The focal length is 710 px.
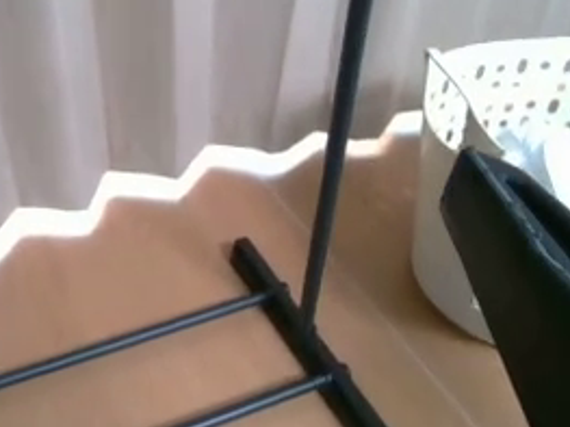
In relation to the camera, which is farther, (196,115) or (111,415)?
(196,115)

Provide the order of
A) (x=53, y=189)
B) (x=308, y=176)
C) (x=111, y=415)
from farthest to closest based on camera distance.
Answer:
(x=308, y=176), (x=53, y=189), (x=111, y=415)

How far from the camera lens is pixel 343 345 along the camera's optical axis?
1.081 m

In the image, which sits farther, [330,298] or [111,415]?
[330,298]

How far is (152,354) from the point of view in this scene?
3.350ft

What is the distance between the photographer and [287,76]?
4.124 ft

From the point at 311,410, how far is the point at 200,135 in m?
0.501

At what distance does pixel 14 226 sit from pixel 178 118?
0.338m

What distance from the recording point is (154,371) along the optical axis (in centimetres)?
100.2

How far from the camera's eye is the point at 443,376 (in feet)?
3.473

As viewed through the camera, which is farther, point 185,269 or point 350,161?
point 350,161

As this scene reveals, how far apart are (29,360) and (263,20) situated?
655mm

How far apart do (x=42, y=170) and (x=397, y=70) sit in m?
0.685

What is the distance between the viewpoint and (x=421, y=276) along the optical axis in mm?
1153

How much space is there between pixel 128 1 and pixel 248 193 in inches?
17.08

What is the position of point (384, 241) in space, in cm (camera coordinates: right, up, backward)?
(16.0, -4.7, -126.0)

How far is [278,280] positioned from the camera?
1118 millimetres

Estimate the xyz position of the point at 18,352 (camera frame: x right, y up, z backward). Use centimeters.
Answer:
(-39.0, -20.6, -99.5)

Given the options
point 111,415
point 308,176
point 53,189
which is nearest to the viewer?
point 111,415

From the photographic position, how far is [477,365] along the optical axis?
1083mm

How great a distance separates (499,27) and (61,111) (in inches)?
34.47

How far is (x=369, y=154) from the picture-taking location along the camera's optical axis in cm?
144.2

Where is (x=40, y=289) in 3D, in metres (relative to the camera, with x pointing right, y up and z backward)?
(-0.390, -0.122, -1.090)
